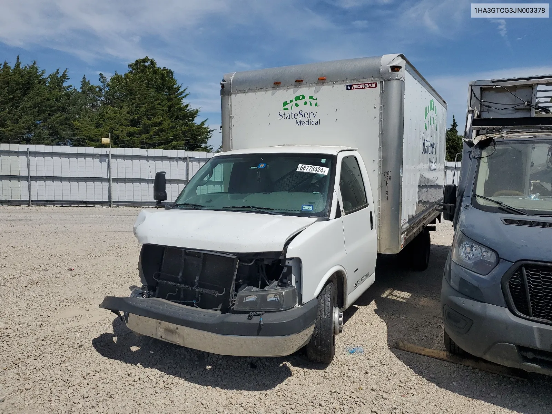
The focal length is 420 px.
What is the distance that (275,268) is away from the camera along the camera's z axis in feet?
12.2

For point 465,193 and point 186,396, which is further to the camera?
point 465,193

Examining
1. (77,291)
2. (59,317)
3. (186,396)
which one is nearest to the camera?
(186,396)

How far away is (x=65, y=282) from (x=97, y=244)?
311cm

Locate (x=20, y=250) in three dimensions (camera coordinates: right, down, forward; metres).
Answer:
(-5.19, 0.89, 8.51)

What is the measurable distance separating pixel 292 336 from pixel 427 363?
1638mm

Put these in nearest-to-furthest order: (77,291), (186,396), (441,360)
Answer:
(186,396) → (441,360) → (77,291)

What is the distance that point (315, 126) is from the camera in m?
5.62

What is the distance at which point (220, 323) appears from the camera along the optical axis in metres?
3.27

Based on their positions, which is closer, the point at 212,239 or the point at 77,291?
the point at 212,239

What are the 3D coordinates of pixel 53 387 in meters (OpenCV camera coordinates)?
(-1.85, 1.50, 3.48)

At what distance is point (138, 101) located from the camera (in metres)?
37.7

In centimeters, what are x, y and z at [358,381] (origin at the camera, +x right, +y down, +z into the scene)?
(73, 154, 370)

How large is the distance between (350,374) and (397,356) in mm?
653

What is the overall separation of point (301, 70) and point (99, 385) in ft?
14.4

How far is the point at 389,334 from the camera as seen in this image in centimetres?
473

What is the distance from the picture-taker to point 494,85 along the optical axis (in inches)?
254

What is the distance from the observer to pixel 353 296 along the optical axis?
4.65 metres

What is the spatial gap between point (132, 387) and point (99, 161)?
1480cm

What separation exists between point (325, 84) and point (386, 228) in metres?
2.04

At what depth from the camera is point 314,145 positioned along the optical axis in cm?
558

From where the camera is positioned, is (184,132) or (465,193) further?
(184,132)

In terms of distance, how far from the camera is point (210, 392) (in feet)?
11.4
